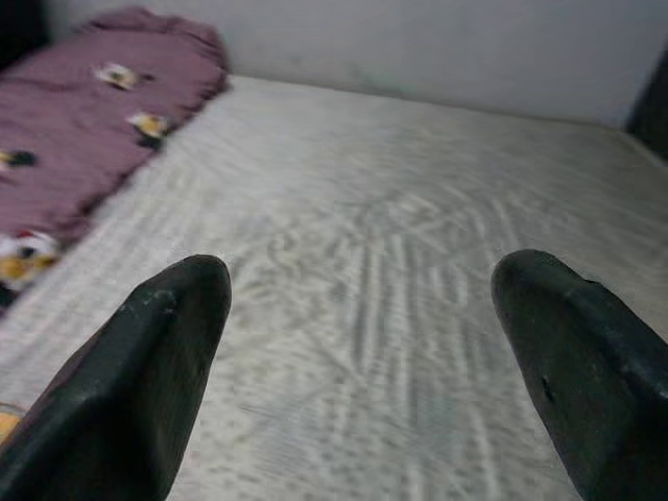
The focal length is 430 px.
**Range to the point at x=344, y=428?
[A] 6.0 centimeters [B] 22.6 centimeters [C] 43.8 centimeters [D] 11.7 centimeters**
[C] 43.8 centimeters

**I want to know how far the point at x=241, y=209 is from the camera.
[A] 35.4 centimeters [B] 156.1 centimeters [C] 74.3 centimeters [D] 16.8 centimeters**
[C] 74.3 centimeters

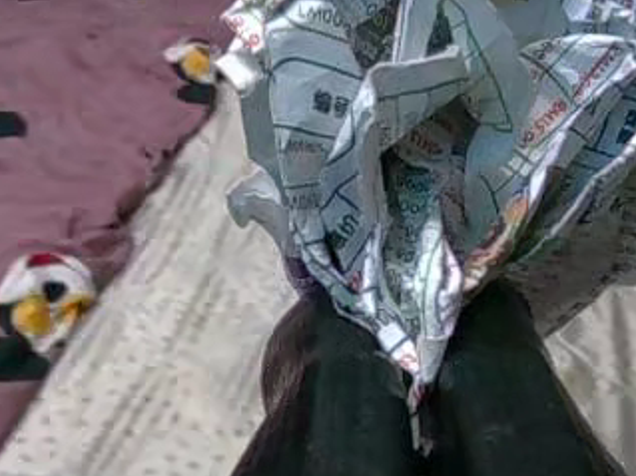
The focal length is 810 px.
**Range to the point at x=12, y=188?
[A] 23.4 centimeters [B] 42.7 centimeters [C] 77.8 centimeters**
[C] 77.8 centimeters

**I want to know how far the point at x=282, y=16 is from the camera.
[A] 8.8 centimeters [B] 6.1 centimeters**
[A] 8.8 centimeters

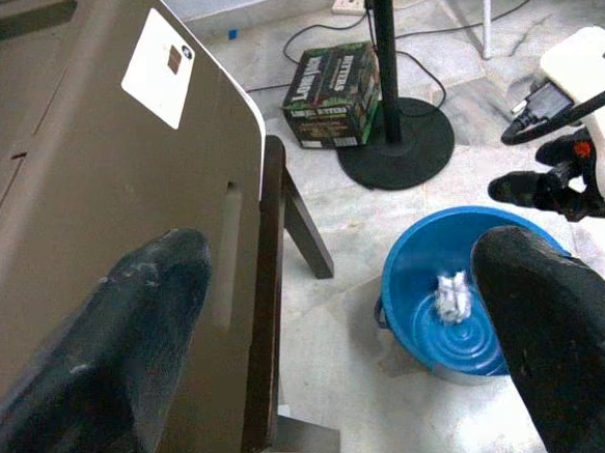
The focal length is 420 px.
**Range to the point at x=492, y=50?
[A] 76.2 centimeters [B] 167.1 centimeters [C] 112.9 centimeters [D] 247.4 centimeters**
[C] 112.9 centimeters

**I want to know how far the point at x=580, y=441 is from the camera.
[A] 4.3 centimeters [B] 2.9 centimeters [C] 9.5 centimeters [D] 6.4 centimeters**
[D] 6.4 centimeters

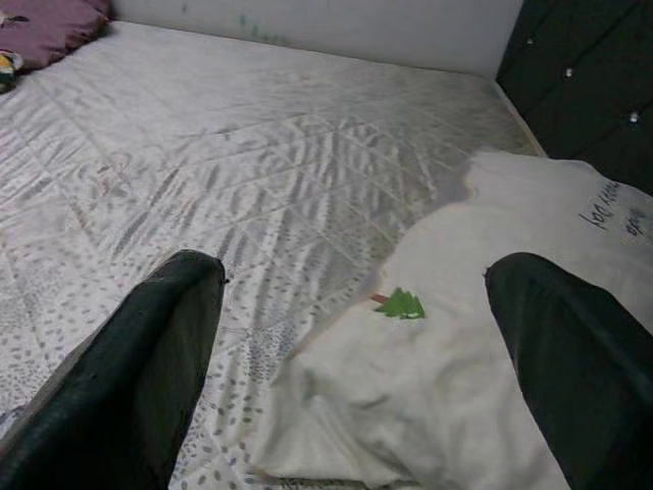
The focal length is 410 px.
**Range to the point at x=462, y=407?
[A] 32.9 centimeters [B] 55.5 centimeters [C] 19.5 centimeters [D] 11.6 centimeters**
[A] 32.9 centimeters

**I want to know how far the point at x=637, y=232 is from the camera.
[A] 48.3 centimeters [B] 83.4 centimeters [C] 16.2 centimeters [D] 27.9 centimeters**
[A] 48.3 centimeters

